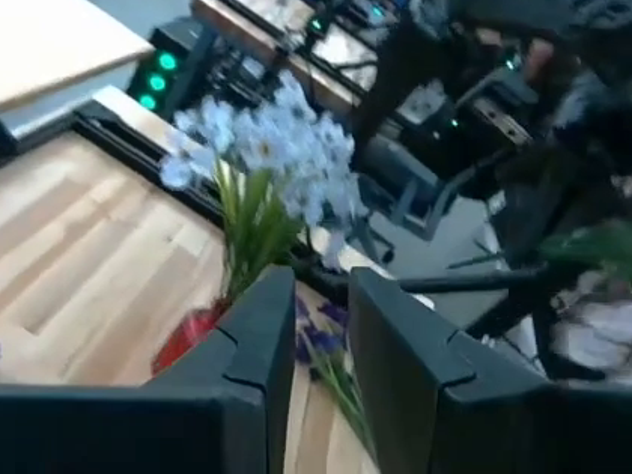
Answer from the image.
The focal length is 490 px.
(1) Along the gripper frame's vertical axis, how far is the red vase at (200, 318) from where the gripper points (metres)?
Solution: down 0.222 meters
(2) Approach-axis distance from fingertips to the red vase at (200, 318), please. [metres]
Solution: 0.334 meters
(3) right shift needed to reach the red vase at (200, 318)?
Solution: no
